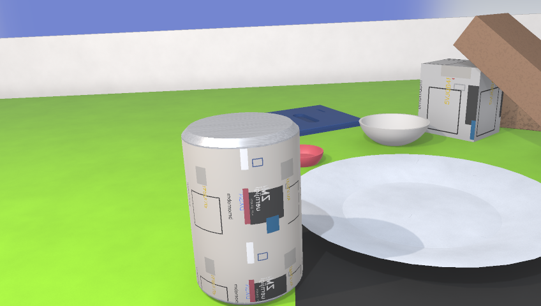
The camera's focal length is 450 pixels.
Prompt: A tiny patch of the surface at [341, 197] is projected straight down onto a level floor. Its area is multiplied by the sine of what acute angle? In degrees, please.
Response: 71

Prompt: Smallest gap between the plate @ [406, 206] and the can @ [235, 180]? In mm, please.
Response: 16

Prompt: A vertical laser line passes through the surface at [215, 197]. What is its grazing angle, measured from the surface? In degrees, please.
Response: 0

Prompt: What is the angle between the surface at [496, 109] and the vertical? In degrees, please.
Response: 0

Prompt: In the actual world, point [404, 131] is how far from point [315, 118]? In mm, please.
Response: 186

